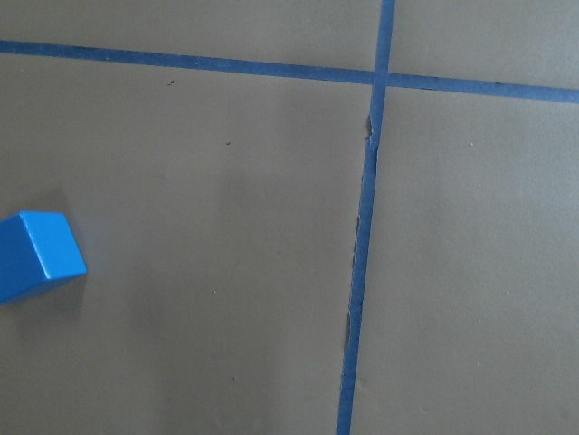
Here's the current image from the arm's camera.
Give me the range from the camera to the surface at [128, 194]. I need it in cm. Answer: About 32.6 centimeters.
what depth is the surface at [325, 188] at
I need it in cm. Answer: Approximately 32.0 centimeters.
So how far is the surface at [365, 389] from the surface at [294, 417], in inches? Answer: It comes to 2.3 inches.
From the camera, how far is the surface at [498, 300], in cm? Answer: Roughly 31.2 centimeters.
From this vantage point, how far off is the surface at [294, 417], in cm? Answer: That's 31.6 centimeters.
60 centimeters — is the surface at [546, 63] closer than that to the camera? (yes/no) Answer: Yes.
